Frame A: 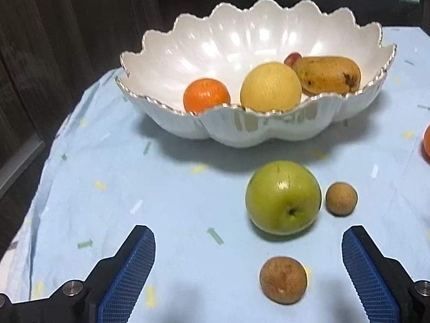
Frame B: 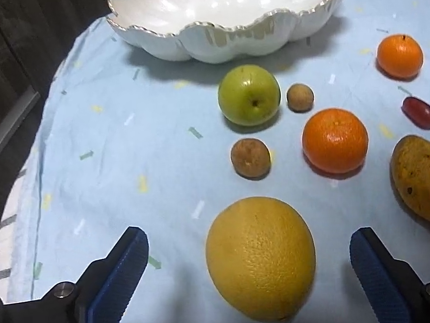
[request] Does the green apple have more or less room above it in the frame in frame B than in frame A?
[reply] less
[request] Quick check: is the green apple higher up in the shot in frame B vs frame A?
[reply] yes
